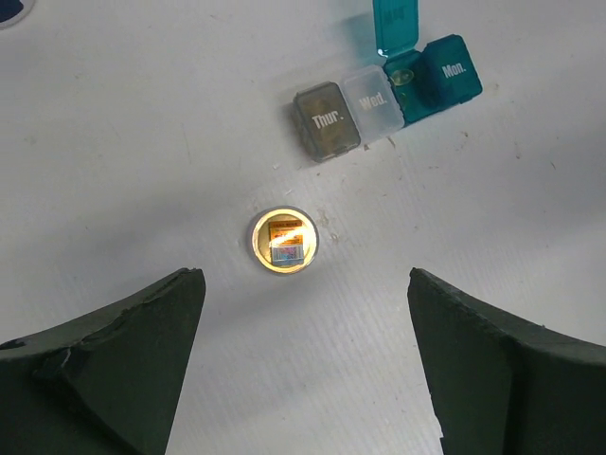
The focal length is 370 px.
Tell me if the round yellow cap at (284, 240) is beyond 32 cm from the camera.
no
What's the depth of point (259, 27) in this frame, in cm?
about 22.0 cm
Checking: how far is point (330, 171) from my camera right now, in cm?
about 22.7 cm
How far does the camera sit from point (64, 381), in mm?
about 66 mm
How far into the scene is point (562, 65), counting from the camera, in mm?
about 264 mm
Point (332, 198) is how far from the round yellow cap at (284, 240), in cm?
about 4.3 cm
